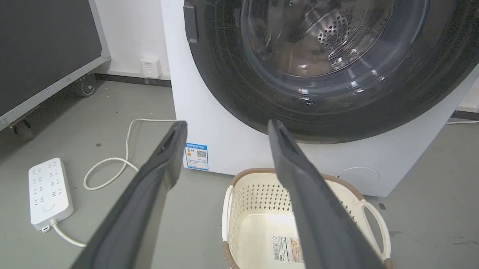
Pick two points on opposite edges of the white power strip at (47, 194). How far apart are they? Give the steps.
True span ≈ 10.9 cm
Edges: (29, 199), (69, 190)
Span in the image = √((69 - 29)² + (199 - 190)²) = 41 px
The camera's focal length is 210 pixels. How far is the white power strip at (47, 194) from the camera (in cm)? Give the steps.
Depth = focal length · true span / span in the image = 210 · 10.9 / 41 = 55.8 cm
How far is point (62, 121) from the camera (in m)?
0.903
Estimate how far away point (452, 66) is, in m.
0.316
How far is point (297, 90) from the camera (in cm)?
46.4
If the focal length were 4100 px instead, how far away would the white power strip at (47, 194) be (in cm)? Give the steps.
Depth = focal length · true span / span in the image = 4100 · 10.9 / 41 = 1090.0 cm
